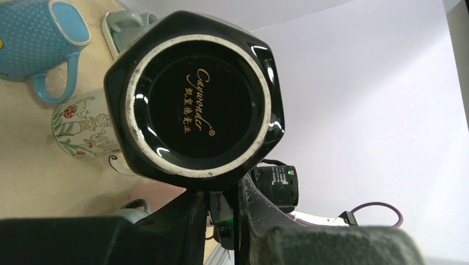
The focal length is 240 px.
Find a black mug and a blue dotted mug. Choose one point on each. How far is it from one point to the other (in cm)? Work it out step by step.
Black mug: pixel (192, 88), depth: about 8.4 cm
Blue dotted mug: pixel (44, 32), depth: about 24.6 cm
Gap across the image: about 20.8 cm
Depth gap = 24.6 - 8.4 = 16.2 cm
Straight-line distance = sqrt(gap across the image^2 + depth gap^2) = sqrt(20.8^2 + 16.2^2) = 26.4 cm
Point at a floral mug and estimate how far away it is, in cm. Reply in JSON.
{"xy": [82, 124], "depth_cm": 31.6}
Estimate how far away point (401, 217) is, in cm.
81.2
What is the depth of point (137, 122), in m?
0.078
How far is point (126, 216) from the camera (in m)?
0.329
